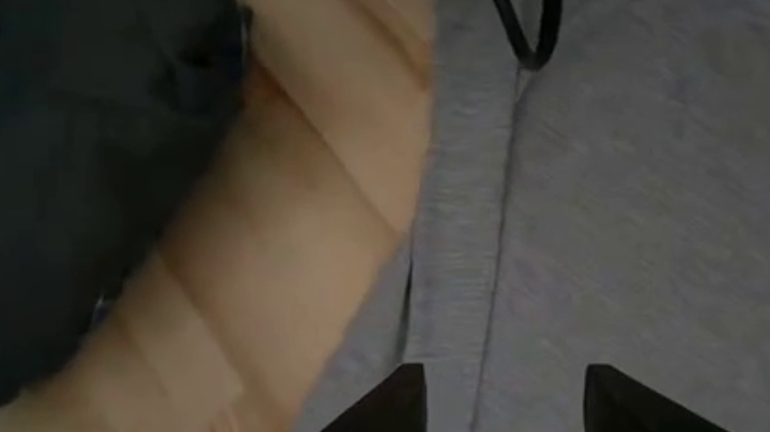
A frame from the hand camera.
Operator: how much to move the arm left or right and up or down so it lines up with the black garment @ [34, 151]
Robot: The offset is 25.3 cm to the left and 0.7 cm up.
Operator: Quick check: fingertips to the dark charcoal-grey garment @ [731, 214], along the approach axis, how far?
Robot: The dark charcoal-grey garment @ [731, 214]: 23.7 cm.
Operator: Sideways move to line up with the dark charcoal-grey garment @ [731, 214], please.
Robot: It's 14.7 cm to the right.
Operator: With 40 cm more along my pointing direction, would I still be short of the black garment @ [34, 151]? (Y/N)
Robot: N.
